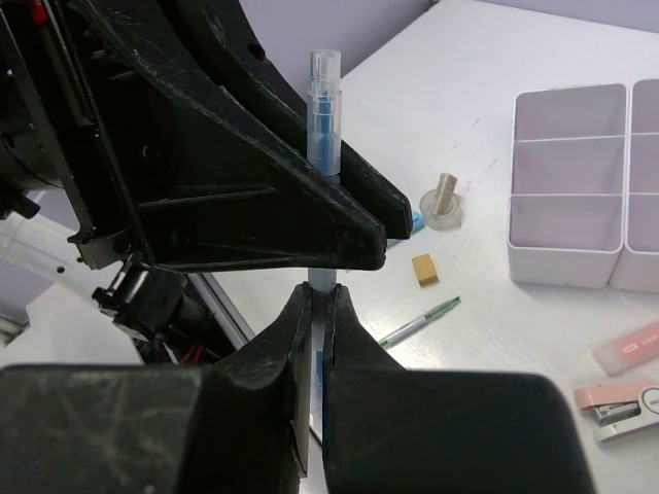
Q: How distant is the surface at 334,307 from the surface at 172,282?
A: About 37.6cm
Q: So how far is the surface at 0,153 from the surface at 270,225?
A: About 13.8cm
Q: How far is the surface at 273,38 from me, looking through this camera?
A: About 70.3cm
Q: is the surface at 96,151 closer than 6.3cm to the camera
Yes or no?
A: No
